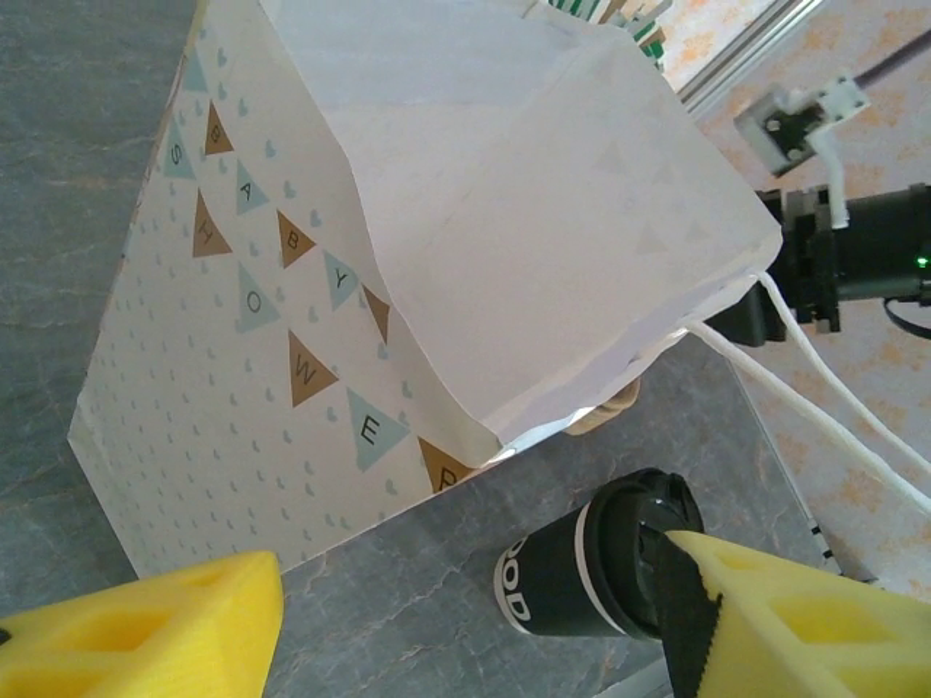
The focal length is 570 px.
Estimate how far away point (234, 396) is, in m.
0.149
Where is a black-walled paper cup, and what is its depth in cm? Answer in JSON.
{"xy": [576, 578], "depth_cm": 31.9}
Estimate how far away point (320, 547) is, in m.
0.142
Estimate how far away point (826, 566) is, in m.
0.700
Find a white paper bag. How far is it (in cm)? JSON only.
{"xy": [351, 199], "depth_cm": 10.5}
